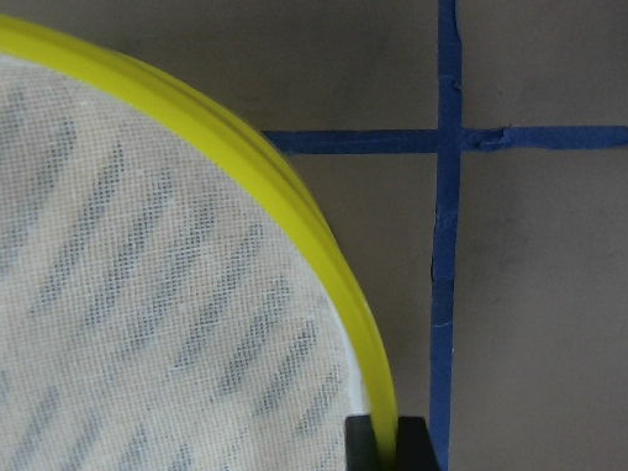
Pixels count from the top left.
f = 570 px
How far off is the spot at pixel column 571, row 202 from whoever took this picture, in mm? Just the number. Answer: 244
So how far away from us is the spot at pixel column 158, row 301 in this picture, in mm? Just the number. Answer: 179
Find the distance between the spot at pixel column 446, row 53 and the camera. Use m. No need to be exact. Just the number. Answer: 0.23
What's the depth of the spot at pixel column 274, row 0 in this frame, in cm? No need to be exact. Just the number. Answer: 23
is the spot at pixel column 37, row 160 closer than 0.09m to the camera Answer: Nope
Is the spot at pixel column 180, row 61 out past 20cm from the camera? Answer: Yep
